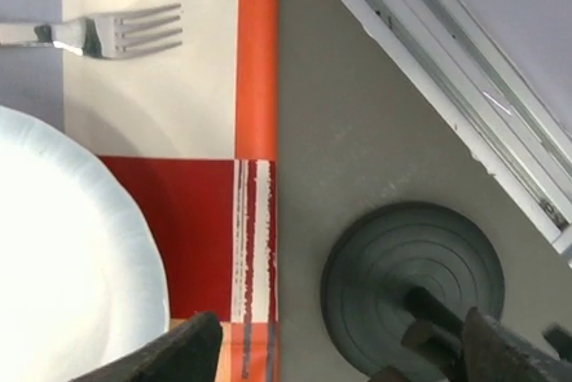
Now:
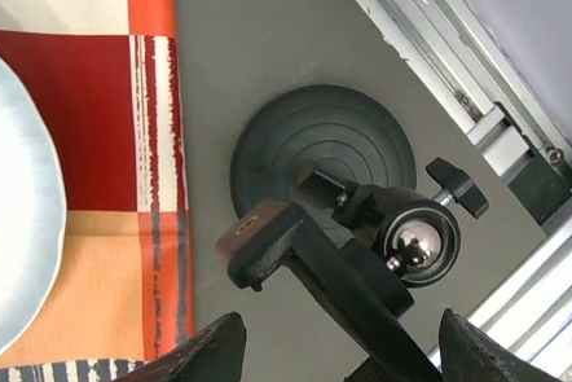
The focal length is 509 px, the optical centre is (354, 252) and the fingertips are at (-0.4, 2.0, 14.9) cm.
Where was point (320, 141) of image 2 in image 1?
[410, 258]
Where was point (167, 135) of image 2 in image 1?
[263, 250]
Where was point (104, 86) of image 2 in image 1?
[208, 205]
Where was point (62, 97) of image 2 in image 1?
[170, 215]
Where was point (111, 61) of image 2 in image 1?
[216, 183]
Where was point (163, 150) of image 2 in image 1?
[259, 265]
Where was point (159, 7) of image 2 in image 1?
[263, 133]
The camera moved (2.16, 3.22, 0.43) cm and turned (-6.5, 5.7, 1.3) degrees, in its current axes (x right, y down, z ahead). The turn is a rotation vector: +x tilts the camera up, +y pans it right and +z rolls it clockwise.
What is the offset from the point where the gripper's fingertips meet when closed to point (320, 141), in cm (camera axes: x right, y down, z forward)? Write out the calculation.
Match in image 1: (410, 258)
Lens distortion: small
Corrected for the turn = (410, 258) rotated by (6.5, -5.7, -1.3) degrees = (359, 199)
Shift in y = 199 − 141 = 58 px
Pixels from centre = 199 − 252 = -53 px
Depth = (focal length × move down − pixels from centre × move ahead) / shift = (509 × 3.22 − (-53) × 0.43) / 58 = (1638.98 − (-22.79)) / 58 = 1661.77 / 58 = 28.7 cm
Right of the camera = (x − centre x) × depth / focal length = (320 − 354) × 28.7 / 509 = -1.9 cm
Down from the camera = (y − centre y) × depth / focal length = (141 − 252) × 28.7 / 509 = -6.3 cm
From the fingertips = (right, down, depth) − fingertips = (-1.9, -6.3, 28.7) − (-0.4, 2.0, 14.9) = (-1.5, -8.3, 13.8) cm
Between the fingers? no
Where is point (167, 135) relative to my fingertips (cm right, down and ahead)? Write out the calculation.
Match in image 1: (263, 250)
Lens distortion: small
Corrected for the turn = (263, 250) rotated by (6.5, -5.7, -1.3) degrees = (208, 194)
Shift in y = 194 − 135 = 59 px
Pixels from centre = 194 − 252 = -58 px
Depth = (focal length × move down − pixels from centre × move ahead) / shift = (509 × 3.22 − (-58) × 0.43) / 59 = (1638.98 − (-24.94)) / 59 = 1663.92 / 59 = 28.2 cm
Right of the camera = (x − centre x) × depth / focal length = (167 − 354) × 28.2 / 509 = -10.4 cm
Down from the camera = (y − centre y) × depth / focal length = (135 − 252) × 28.2 / 509 = -6.5 cm
From the fingertips = (right, down, depth) − fingertips = (-10.4, -6.5, 28.2) − (-0.4, 2.0, 14.9) = (-10.0, -8.5, 13.3) cm
Between the fingers? no
